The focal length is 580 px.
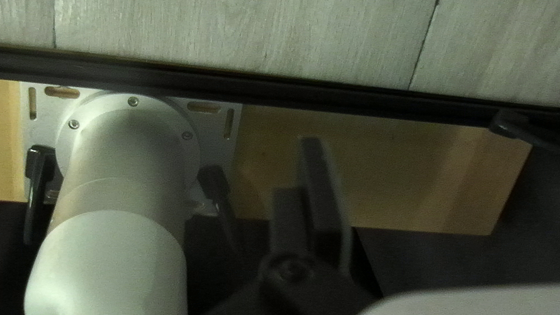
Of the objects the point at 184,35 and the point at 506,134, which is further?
the point at 506,134

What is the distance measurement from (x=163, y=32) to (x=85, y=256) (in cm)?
21.5

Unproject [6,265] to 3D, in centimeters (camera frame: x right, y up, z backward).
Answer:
(-40.0, -15.9, -83.5)

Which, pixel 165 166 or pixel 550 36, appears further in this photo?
pixel 550 36

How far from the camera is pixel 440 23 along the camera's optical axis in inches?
19.87

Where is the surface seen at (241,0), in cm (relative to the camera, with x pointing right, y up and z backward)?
(-3.2, 12.7, -46.7)

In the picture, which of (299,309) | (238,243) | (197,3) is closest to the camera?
(299,309)

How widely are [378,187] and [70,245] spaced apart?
0.335m

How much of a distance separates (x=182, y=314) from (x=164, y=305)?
0.018 metres

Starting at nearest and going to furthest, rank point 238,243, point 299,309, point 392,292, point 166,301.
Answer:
point 299,309, point 166,301, point 238,243, point 392,292

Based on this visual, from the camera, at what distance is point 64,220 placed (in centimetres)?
36.7

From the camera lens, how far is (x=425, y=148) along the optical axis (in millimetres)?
572

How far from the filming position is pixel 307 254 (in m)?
0.113

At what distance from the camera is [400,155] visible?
1.875 feet

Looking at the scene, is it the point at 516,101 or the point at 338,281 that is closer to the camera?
the point at 338,281

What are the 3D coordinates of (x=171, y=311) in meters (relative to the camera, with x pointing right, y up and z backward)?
(-0.058, -0.082, -0.308)

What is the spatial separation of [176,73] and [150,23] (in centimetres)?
4.6

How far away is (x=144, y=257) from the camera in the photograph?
33.1 centimetres

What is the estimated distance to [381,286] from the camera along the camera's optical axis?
0.890 meters

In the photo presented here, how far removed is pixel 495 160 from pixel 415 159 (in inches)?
3.33

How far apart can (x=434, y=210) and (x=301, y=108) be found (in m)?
0.207

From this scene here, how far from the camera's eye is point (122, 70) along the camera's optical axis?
47.9cm

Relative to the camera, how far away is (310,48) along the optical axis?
499 mm
